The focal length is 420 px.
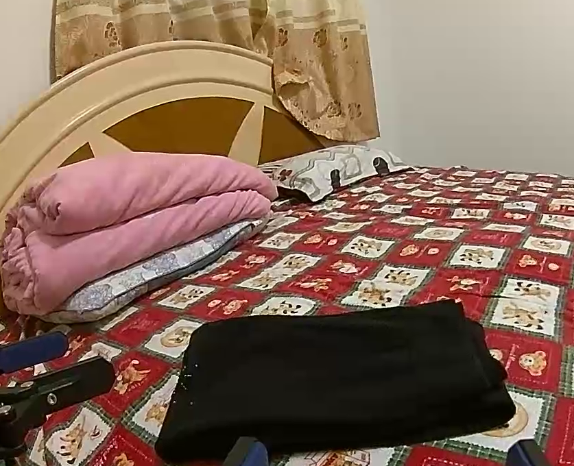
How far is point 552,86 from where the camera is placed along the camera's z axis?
187.3 centimetres

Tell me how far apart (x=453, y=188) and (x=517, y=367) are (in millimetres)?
926

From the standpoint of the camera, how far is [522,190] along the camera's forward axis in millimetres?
1072

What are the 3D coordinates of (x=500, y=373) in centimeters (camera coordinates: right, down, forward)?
(16.6, 10.6, 28.6)

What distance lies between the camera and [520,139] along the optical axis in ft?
6.75

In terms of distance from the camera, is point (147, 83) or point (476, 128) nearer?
point (147, 83)

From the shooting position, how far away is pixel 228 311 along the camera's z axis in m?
0.57

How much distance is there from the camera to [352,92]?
6.028 ft

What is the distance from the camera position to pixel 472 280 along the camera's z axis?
53.8cm

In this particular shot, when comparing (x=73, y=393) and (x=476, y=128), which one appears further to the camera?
(x=476, y=128)

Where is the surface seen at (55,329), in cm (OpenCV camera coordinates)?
(-42.7, 14.1, 67.0)

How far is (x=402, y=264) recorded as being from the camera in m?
0.64

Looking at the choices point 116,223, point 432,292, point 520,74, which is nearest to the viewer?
point 432,292

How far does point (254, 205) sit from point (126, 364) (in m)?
0.50

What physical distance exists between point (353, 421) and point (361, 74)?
6.205 feet

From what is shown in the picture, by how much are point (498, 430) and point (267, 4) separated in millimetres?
1572

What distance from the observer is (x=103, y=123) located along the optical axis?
1.03 m

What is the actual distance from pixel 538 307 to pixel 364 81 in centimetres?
170.1

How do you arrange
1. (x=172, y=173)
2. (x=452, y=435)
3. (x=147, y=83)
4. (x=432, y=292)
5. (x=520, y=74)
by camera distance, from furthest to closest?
(x=520, y=74), (x=147, y=83), (x=172, y=173), (x=432, y=292), (x=452, y=435)

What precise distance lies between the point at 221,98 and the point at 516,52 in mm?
1640

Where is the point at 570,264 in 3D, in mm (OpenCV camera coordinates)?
(424, 29, 537)

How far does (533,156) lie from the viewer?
80.26 inches

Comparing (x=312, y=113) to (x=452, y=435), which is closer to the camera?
(x=452, y=435)
